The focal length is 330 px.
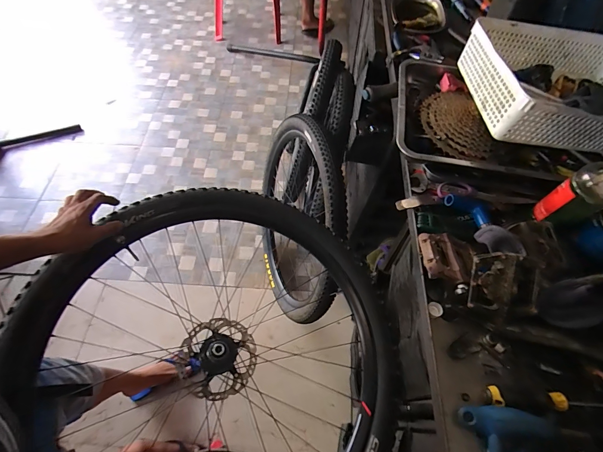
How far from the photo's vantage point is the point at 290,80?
2073 mm

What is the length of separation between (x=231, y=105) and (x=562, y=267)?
73.87 inches

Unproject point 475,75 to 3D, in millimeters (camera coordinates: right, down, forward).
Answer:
(313, -272, 588)

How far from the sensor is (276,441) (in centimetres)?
113.2

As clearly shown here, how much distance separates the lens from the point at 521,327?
0.456 metres

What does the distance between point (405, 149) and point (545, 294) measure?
310 millimetres

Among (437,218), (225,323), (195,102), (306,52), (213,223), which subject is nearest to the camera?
(437,218)

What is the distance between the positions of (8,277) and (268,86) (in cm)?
166.1

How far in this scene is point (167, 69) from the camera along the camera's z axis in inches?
82.68

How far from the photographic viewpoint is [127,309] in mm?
1360

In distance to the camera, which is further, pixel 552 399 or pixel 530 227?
pixel 530 227

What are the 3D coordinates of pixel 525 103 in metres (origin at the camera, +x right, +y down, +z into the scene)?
(0.328, -0.179, 0.477)

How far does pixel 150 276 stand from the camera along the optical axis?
4.595ft

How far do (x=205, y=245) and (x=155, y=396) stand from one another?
2.068 ft

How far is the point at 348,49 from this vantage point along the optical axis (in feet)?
7.057

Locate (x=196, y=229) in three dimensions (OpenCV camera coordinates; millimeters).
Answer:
(-490, 15, 1523)

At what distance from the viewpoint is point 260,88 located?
80.96 inches

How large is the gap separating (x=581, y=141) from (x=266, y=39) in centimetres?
224.4

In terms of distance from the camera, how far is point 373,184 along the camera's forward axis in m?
1.088

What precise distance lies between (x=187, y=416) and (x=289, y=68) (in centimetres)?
196.5

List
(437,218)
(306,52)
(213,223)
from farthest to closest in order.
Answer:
1. (306,52)
2. (213,223)
3. (437,218)

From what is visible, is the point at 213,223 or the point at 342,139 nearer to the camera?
the point at 342,139

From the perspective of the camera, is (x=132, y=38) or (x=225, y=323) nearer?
(x=225, y=323)
